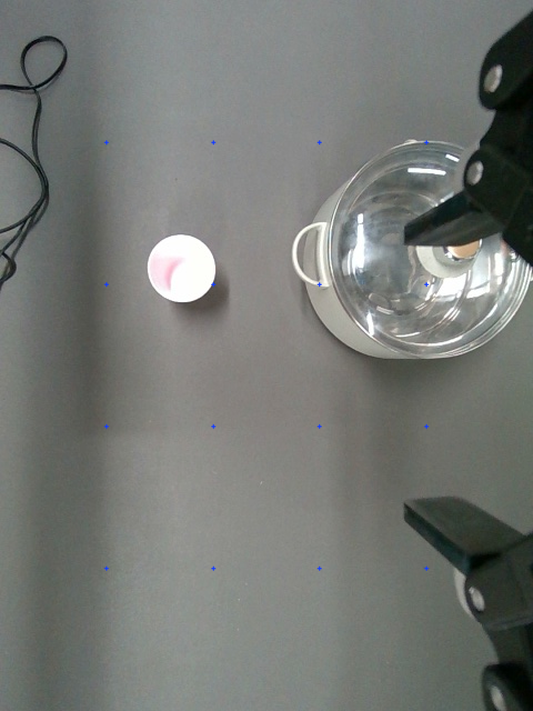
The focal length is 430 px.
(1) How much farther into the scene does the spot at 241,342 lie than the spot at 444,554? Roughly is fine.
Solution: ~0.46 m.
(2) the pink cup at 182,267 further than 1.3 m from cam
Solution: No.
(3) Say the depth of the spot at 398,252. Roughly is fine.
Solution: ~0.59 m.
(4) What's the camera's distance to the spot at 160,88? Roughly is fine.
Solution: ~0.57 m.
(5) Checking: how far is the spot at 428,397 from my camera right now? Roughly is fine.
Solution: ~0.62 m.
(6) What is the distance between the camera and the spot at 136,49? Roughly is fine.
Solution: ~0.56 m.
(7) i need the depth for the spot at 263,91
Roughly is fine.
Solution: ~0.58 m.
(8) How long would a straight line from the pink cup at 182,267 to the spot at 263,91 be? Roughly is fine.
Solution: ~0.27 m.
